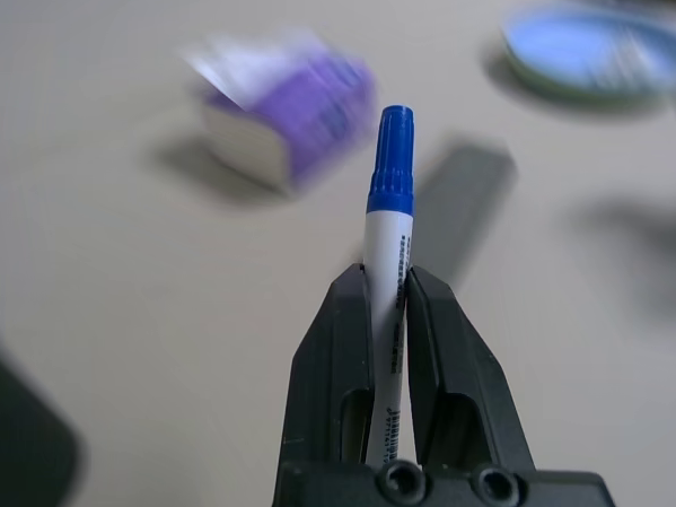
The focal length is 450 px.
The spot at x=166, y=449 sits 24 cm from the camera.
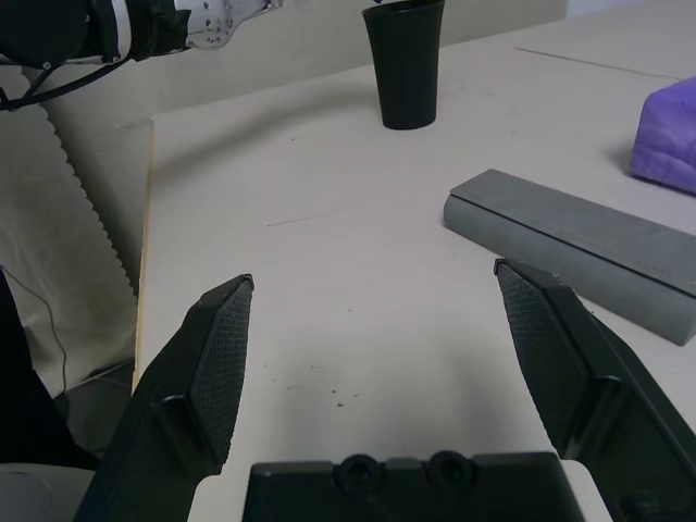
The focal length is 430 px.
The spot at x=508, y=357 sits 21 cm from the camera.
